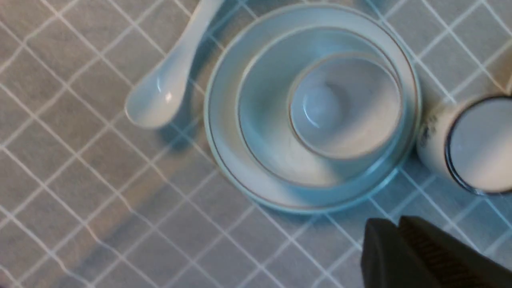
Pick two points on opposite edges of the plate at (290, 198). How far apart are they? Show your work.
Physical size ≈ 18.4 cm
Edges: (205, 108), (420, 108)
Size in the image = 420 − 205 = 215 px
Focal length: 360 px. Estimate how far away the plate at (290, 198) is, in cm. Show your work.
Distance from the camera = focal length × physical size / size in the image = 360 × 18.4 / 215 = 30.8 cm
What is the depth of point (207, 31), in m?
0.31
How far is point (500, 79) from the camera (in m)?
0.33
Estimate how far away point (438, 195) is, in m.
0.34
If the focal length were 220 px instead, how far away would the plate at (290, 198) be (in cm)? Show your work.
Distance from the camera = focal length × physical size / size in the image = 220 × 18.4 / 215 = 18.8 cm
